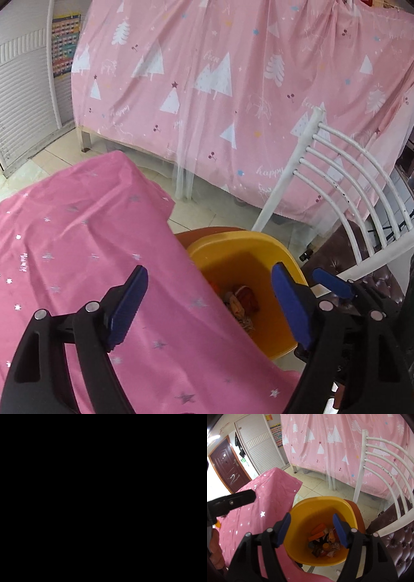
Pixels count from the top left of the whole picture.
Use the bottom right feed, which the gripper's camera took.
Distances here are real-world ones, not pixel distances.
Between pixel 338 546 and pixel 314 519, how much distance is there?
187 millimetres

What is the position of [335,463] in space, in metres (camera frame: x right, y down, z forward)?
(0.275, -0.372, 0.844)

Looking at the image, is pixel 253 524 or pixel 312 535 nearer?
pixel 253 524

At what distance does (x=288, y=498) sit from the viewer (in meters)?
0.293

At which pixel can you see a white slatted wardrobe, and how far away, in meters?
(261, 446), 1.355 meters

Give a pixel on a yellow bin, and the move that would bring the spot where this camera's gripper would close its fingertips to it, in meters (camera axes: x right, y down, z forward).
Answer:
(297, 512), offset (-0.054, 0.027, 0.160)

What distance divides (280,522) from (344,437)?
868 mm

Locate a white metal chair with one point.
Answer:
(388,468)

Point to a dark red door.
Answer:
(226,466)

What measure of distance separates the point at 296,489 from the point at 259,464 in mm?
1871

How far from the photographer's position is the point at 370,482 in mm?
631

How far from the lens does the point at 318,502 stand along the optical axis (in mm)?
294

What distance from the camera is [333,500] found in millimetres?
273

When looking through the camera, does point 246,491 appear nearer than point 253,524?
Yes

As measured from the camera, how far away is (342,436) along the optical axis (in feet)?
1.979

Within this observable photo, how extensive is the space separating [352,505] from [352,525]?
27.4 cm

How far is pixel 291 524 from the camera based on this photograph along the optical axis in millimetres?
266

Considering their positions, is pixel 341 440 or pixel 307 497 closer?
pixel 341 440

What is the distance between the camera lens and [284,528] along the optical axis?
0.274ft

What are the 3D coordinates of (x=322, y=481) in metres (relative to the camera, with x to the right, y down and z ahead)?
(0.181, -0.240, 1.346)

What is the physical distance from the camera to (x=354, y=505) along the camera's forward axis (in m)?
0.450

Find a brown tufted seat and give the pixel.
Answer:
[398, 540]
